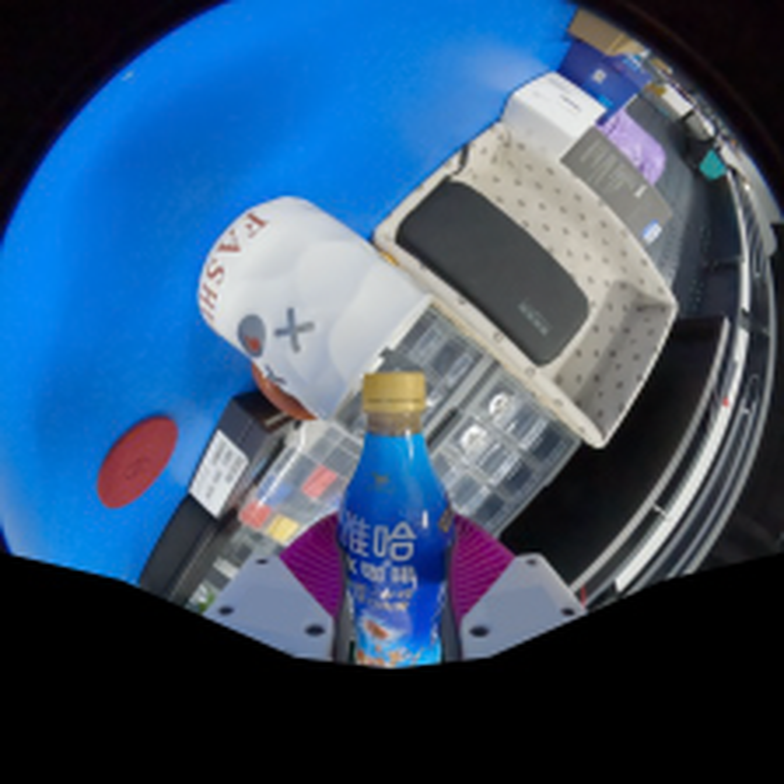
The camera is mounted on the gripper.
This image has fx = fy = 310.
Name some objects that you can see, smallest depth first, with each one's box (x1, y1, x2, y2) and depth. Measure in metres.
- white cylindrical container: [200, 196, 430, 420], 0.105 m
- black box: [189, 392, 294, 518], 0.255 m
- black box: [140, 497, 242, 606], 0.258 m

